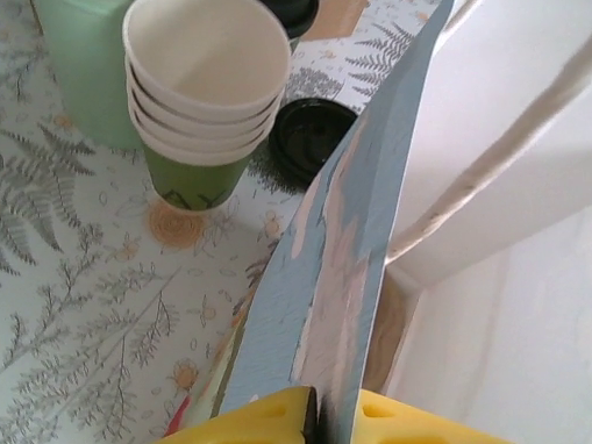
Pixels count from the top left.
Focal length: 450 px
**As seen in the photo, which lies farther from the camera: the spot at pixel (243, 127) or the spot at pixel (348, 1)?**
The spot at pixel (348, 1) is the more distant one.

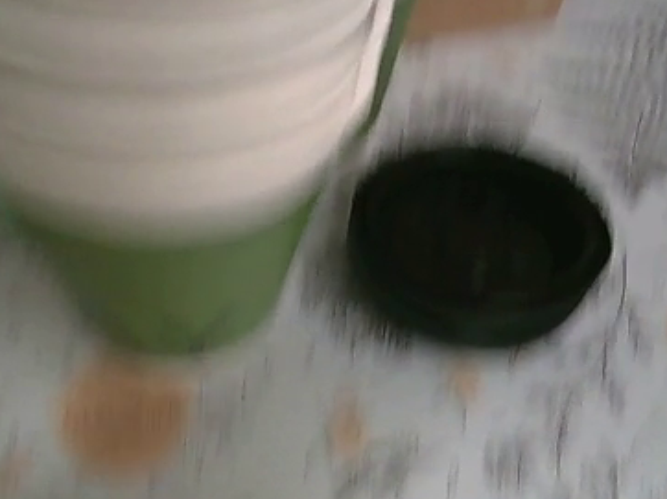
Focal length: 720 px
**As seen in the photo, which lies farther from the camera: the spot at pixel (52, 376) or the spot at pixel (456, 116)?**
The spot at pixel (456, 116) is the more distant one.

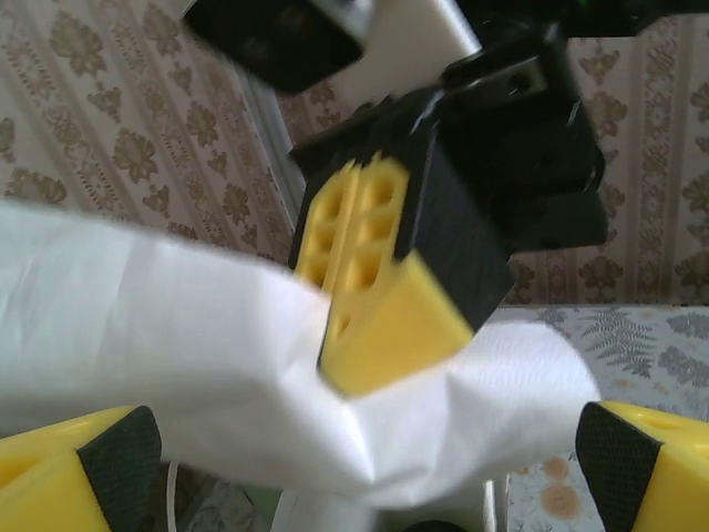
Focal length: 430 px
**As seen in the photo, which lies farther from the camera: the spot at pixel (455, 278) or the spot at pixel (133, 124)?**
The spot at pixel (133, 124) is the more distant one.

